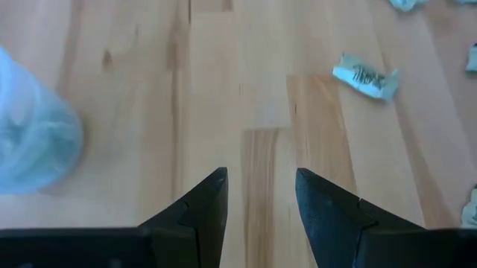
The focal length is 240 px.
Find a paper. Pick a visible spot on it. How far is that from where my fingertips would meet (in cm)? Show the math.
Where the fingertips would meet: pixel (263, 178), depth ≈ 11.0 cm
Paper: pixel (375, 84), depth ≈ 19.7 cm
Forward = object depth − fingertip depth = 19.7 − 11.0 = 8.7 cm
Right of the fingertips ≈ 10.0 cm
Down from the fingertips ≈ -6.2 cm
Distance = √(forward² + right² + down²) = √(8.7² + 10.0² + (-6.2)²) = 14.6 cm
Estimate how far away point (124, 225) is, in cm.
18.8
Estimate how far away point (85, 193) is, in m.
0.20
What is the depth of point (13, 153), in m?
0.14
